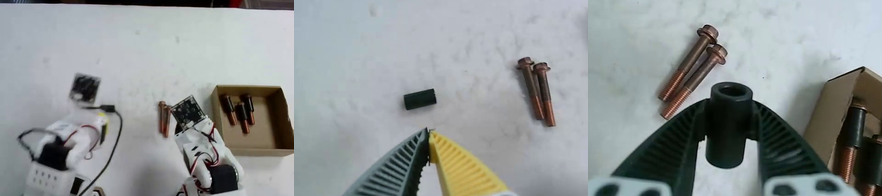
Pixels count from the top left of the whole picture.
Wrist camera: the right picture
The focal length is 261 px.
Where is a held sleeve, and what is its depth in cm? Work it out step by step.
Position in the image: (731, 127)
Endpoints: (729, 82), (729, 168)
Size in pixels = 168 - 82 = 86 px
Physical size ≈ 4.2 cm
Depth = focal length · physical size / size in pixels = 261 · 4.2 / 86 = 12.7 cm
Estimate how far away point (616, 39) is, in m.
0.214
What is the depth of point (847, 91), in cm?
20.6
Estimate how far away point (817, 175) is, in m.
0.080
